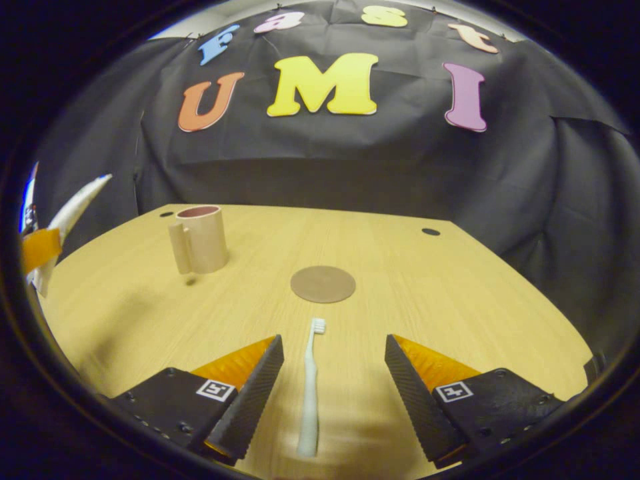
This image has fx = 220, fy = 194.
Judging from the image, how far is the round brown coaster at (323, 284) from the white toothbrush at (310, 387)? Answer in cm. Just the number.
17.6
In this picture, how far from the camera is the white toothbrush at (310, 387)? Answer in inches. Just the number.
5.5
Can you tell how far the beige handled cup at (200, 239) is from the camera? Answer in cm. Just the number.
28.8
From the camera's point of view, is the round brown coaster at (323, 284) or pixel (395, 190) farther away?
pixel (395, 190)
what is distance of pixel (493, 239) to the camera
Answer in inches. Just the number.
22.6
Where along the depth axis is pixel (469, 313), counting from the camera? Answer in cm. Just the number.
22.4
